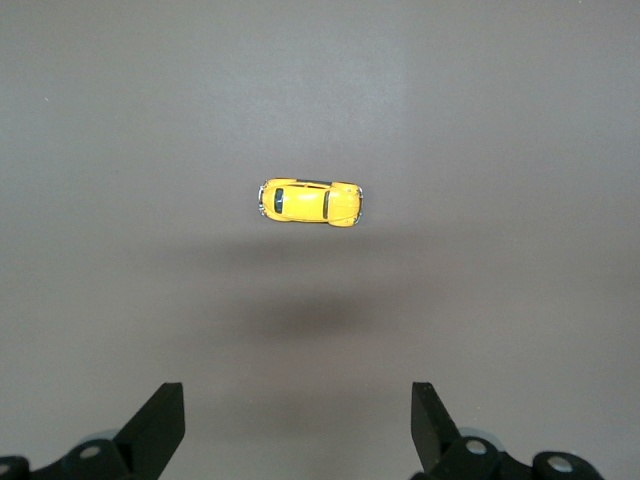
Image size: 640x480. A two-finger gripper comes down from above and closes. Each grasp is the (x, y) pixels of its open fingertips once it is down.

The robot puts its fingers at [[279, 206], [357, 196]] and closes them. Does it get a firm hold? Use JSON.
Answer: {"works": false, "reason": "too_narrow"}

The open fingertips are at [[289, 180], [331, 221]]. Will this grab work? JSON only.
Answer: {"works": false, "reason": "too_narrow"}

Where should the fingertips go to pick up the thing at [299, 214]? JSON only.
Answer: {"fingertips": [[307, 230], [313, 171]]}

